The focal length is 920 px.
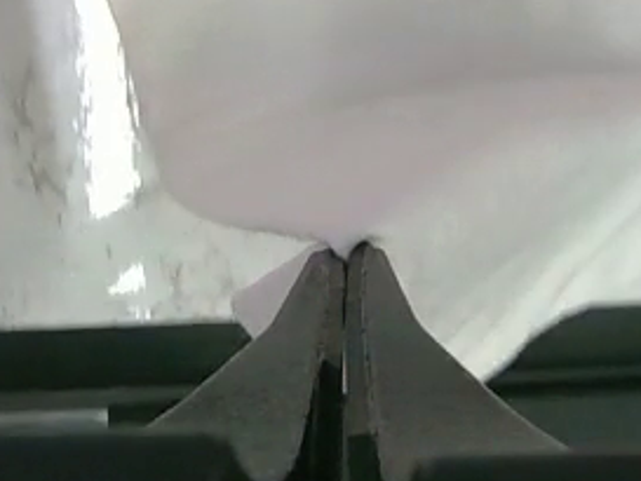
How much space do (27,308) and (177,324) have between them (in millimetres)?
55

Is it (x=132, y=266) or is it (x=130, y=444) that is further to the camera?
(x=132, y=266)

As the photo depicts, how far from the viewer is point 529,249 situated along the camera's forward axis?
341mm

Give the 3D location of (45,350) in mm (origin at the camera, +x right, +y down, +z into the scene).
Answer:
(-102, 40, 349)

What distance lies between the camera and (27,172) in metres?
0.328

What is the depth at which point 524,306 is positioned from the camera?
347mm

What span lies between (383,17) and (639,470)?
300 mm

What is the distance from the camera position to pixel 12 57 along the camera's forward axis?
31.7 cm

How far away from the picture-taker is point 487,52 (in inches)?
12.84

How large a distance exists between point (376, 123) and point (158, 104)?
0.256ft

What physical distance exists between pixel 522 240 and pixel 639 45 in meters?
0.084

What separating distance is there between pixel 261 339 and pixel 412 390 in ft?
0.072

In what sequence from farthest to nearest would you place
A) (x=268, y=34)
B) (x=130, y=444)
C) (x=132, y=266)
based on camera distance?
(x=132, y=266)
(x=268, y=34)
(x=130, y=444)

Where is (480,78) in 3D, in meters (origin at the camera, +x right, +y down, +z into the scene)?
(0.058, -0.059, 0.329)

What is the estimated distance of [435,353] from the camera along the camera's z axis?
0.099 m

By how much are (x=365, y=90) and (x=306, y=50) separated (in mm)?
25

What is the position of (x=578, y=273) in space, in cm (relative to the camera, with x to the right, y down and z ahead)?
(9.8, 1.2, 34.7)

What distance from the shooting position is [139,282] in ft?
1.124

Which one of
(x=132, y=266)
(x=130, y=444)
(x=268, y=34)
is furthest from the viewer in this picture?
(x=132, y=266)

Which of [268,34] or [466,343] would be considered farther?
[466,343]

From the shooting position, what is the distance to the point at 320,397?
8.9 centimetres

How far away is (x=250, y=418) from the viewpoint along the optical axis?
3.26 inches
